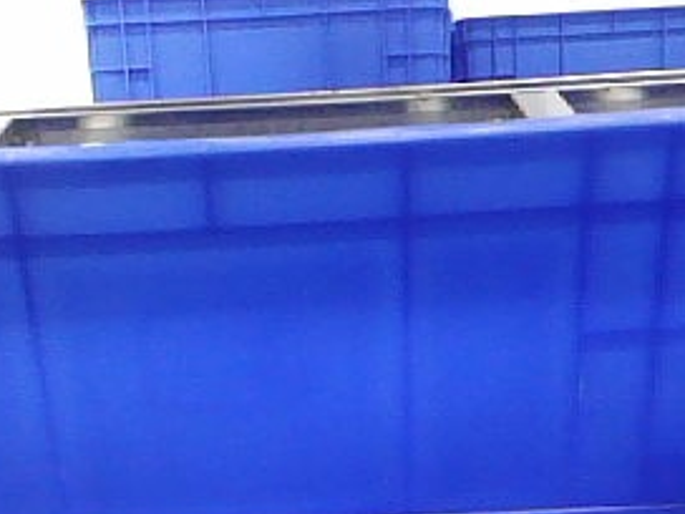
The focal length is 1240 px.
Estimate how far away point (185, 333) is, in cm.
46.3
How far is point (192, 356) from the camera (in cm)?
46.7
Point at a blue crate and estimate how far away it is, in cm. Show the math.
Position in the image: (351, 36)
Endpoints: (89, 50), (448, 30)
Span in pixels = √((448 - 89)² + (50 - 30)²) = 360 px
True span ≈ 43.1 cm
Distance = focal length × true span / span in pixels = 1240 × 43.1 / 360 = 148.5 cm
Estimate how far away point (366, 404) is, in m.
0.48
